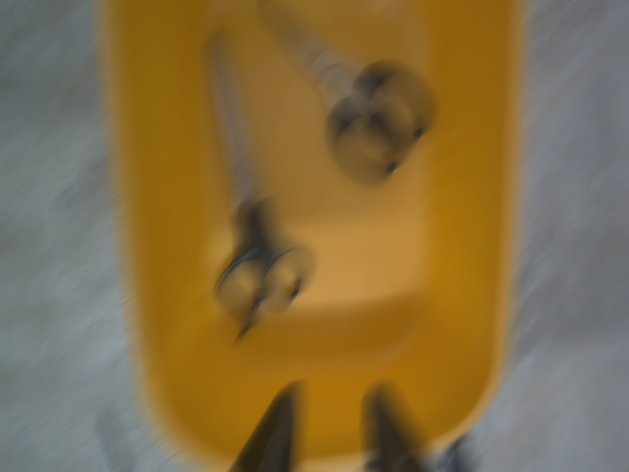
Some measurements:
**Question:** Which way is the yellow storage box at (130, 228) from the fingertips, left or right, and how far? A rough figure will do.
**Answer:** Best guess: 8 cm to the left.

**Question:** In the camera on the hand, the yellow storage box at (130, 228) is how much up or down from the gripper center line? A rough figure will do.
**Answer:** Approximately 5 cm up.

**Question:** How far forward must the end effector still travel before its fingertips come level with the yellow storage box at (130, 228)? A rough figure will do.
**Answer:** It's 3 cm.

